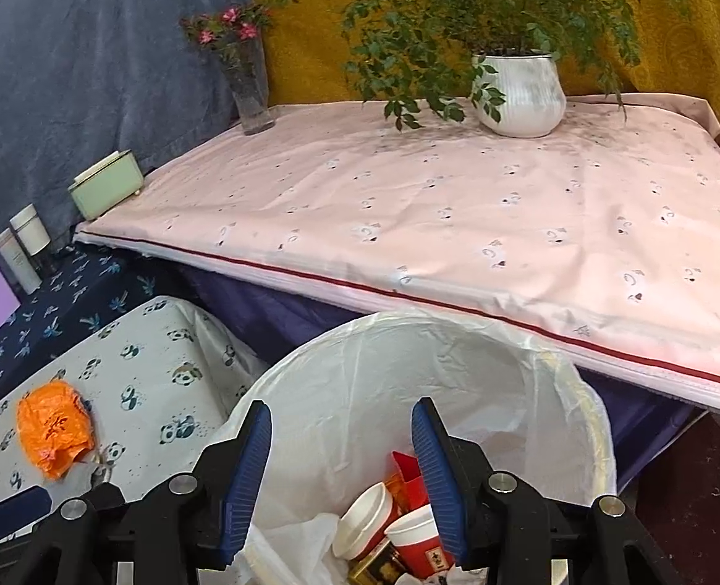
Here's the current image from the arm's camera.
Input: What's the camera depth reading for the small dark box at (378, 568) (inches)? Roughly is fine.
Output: 12 inches
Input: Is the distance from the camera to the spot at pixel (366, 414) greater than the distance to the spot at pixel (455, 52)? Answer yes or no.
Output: No
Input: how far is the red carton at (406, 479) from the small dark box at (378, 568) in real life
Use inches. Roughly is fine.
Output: 4 inches
